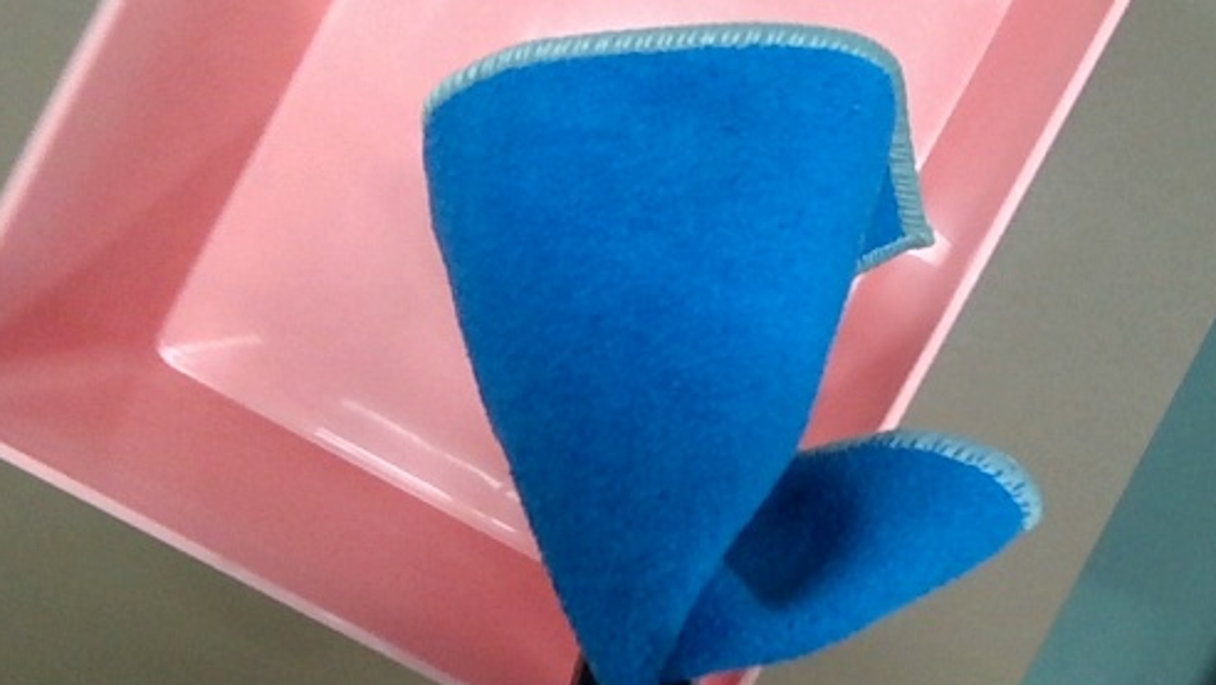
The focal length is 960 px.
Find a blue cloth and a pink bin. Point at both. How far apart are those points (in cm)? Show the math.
Blue cloth: at (663, 204), depth: about 13.7 cm
Pink bin: at (196, 327), depth: about 35.5 cm
Gap across the image: about 18.5 cm
Depth gap = 35.5 - 13.7 = 21.8 cm
Distance = sqrt(gap across the image^2 + depth gap^2) = sqrt(18.5^2 + 21.8^2) = 28.6 cm
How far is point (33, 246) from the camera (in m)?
0.27
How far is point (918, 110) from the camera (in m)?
0.36
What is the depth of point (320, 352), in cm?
35.7
